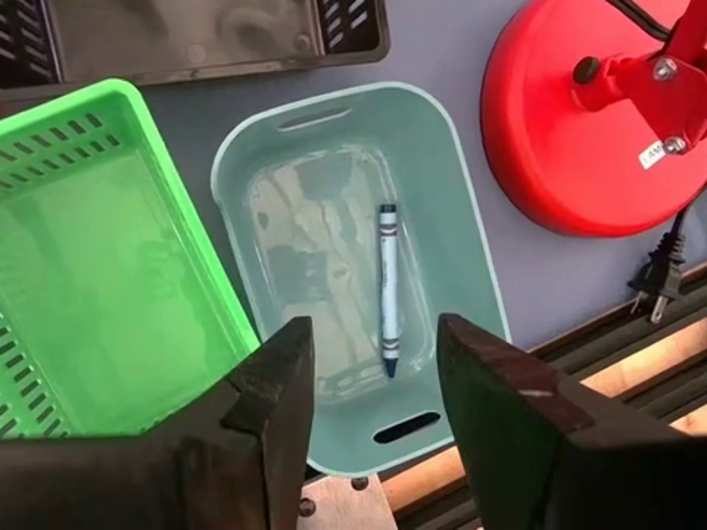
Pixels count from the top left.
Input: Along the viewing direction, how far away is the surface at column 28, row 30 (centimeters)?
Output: 18.9
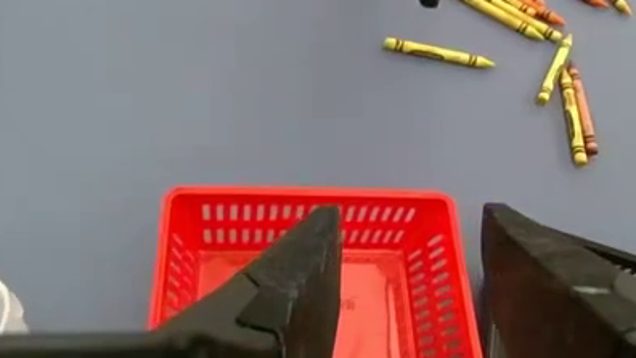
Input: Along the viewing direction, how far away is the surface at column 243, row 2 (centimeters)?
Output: 40.3
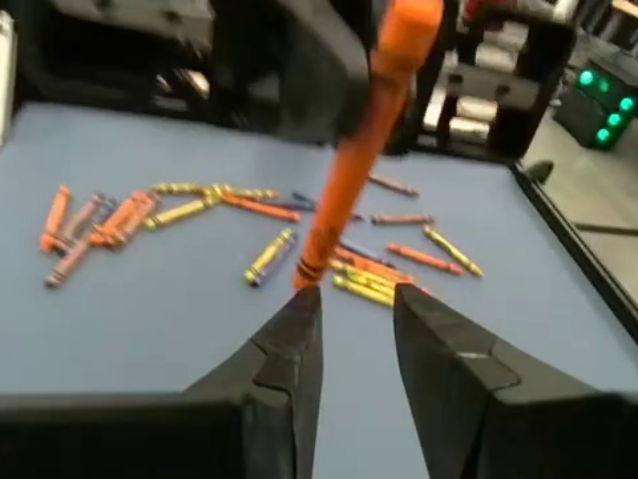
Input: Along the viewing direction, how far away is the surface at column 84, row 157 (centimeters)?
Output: 50.7
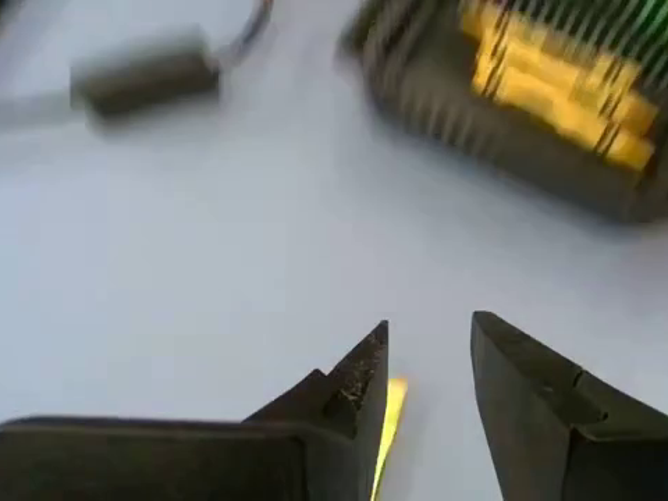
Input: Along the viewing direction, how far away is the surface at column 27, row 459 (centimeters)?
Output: 3.9
